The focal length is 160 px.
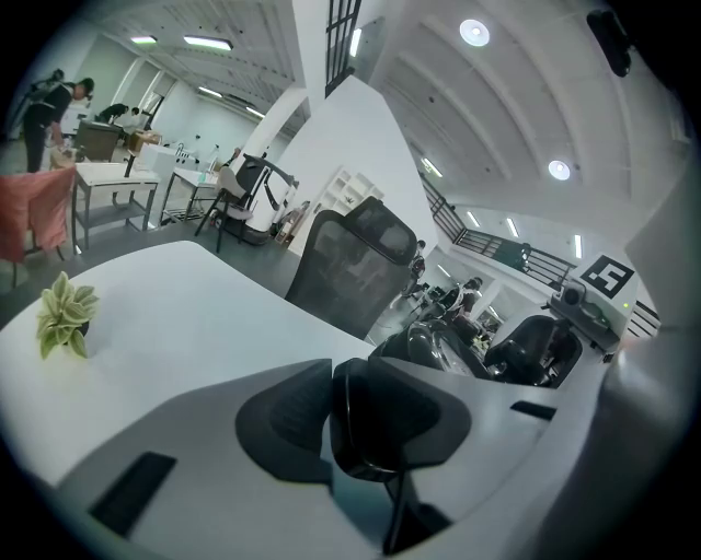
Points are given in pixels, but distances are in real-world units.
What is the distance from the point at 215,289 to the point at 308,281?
38.1cm

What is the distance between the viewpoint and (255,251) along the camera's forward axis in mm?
2138

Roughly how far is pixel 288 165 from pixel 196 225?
2.11m

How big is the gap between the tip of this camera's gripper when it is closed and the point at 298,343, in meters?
0.27

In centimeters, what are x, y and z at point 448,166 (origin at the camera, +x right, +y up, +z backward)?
(395.6, 424.9, -527.5)

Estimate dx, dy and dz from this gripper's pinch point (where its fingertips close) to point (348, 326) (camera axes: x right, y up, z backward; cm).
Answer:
(-0.4, -19.6, -66.0)

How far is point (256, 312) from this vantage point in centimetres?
33.5

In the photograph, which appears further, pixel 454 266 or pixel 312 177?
pixel 454 266

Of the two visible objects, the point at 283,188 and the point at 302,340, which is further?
the point at 283,188

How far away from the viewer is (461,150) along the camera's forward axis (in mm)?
4313

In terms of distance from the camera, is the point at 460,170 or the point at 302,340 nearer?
the point at 302,340

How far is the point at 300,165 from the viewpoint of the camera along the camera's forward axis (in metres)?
2.87

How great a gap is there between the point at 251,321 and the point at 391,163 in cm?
381.8

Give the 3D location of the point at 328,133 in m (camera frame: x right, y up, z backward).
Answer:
(-0.394, 2.794, -2.704)

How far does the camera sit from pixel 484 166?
4188 mm

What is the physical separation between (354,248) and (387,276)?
8.16 inches

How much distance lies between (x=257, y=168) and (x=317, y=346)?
89.49 inches

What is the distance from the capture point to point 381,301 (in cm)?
78.6

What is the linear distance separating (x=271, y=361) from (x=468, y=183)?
25.822 feet

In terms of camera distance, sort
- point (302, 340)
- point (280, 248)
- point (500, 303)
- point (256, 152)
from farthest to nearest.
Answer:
point (500, 303) → point (280, 248) → point (256, 152) → point (302, 340)

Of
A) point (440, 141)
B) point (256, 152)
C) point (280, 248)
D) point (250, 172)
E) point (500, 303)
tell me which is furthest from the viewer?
point (440, 141)

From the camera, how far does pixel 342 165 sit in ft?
9.67

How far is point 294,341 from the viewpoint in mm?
335

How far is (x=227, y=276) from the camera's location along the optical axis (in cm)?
35.3

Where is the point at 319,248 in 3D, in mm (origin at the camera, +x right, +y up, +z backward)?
(-113, 101, -645)

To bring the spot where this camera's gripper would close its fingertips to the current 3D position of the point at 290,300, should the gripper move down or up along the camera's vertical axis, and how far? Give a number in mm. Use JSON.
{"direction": "down", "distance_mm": 52}

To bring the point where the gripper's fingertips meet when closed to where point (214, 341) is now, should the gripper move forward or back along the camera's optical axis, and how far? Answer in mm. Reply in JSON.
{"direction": "forward", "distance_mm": 107}
